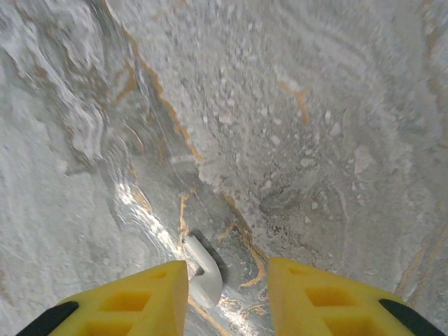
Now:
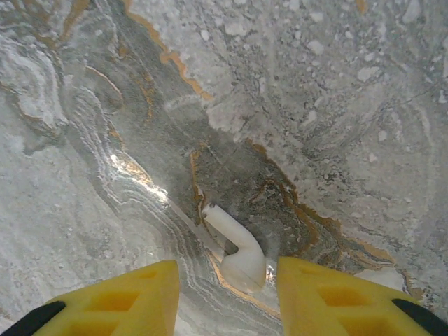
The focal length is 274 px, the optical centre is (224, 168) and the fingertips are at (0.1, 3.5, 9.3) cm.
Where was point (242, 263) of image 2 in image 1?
[206, 285]
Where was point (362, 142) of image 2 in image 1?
[300, 207]
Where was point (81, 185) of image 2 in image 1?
[99, 204]
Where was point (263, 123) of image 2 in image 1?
[235, 183]
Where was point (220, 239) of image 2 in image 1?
[192, 263]
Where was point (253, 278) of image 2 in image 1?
[213, 298]
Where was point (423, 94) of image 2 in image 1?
[341, 182]
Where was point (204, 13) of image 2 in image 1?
[207, 106]
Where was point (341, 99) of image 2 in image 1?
[289, 176]
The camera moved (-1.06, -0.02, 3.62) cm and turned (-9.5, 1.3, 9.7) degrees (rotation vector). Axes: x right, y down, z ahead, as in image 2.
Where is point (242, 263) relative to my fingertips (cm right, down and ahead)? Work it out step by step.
In image 1: (206, 285)
Lens distortion: small
Without the rotation = (206, 285) rotated by (9.5, -1.3, -9.7) degrees = (216, 236)
Parallax in y = 236 - 263 = -27 px
Pixels from centre = 236 - 168 = 68 px
Depth = (focal length * move down - pixels from centre * move ahead) / parallax = (274 * (-0.02) - 68 * 3.62) / (-27) = (-5.48 - 246.16) / (-27) = -251.64 / (-27) = 9.3 cm
Right of the camera = (x - centre x) * depth / focal length = (242 - 224) * 9.3 / 274 = 0.6 cm
Down from the camera = (y - centre y) * depth / focal length = (263 - 168) * 9.3 / 274 = 3.2 cm
From the fingertips = (right, down, depth) - fingertips = (0.6, 3.2, 9.3) - (0.1, 3.5, 9.3) = (0.5, -0.3, 0.0) cm
Between the fingers? yes
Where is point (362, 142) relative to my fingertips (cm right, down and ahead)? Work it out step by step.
In image 1: (300, 207)
Lens distortion: small
Without the rotation = (300, 207) rotated by (9.5, -1.3, -9.7) degrees = (295, 149)
Parallax in x = 295 - 362 = -67 px
Pixels from centre = 295 - 224 = 71 px
Depth = (focal length * move right - pixels from centre * move ahead) / parallax = (274 * (-1.06) - 71 * 3.62) / (-67) = (-290.44 - 257.02) / (-67) = -547.46 / (-67) = 8.2 cm
Right of the camera = (x - centre x) * depth / focal length = (362 - 224) * 8.2 / 274 = 4.1 cm
Down from the camera = (y - centre y) * depth / focal length = (142 - 168) * 8.2 / 274 = -0.8 cm
From the fingertips = (right, down, depth) - fingertips = (4.1, -0.8, 8.2) - (0.1, 3.5, 9.3) = (4.0, -4.3, -1.1) cm
Between the fingers? no
